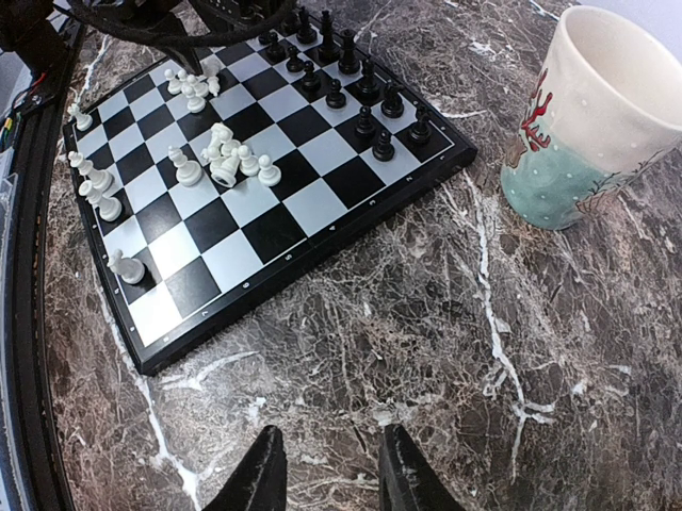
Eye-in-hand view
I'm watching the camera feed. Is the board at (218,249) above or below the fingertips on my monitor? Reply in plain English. In the image, the board at (218,249) is above the fingertips.
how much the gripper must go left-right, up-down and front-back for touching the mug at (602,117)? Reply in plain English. The move that takes the tool tip to the mug at (602,117), in its own frame, is 125 millimetres right, 90 millimetres up and 81 millimetres forward.
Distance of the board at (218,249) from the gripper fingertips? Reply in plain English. The board at (218,249) sits 166 millimetres from the gripper's fingertips.
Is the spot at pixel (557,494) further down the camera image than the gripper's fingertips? Yes.
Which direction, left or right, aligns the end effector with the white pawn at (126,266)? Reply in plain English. Aligning the TCP with the white pawn at (126,266) requires a shift to the left.
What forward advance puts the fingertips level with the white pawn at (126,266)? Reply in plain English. To be level with the white pawn at (126,266), the gripper must still advance 126 millimetres.
